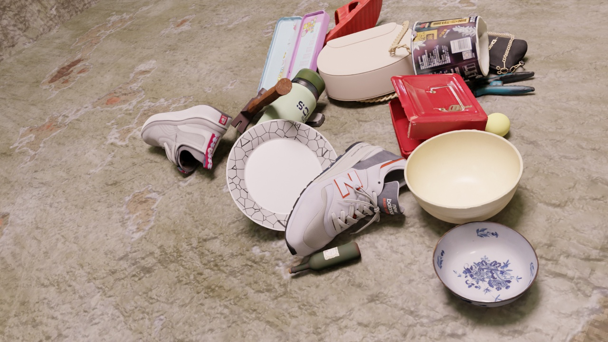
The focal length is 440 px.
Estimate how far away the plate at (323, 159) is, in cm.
71.5
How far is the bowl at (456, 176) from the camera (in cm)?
61.0
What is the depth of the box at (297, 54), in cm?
100.1
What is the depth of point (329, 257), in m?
0.610
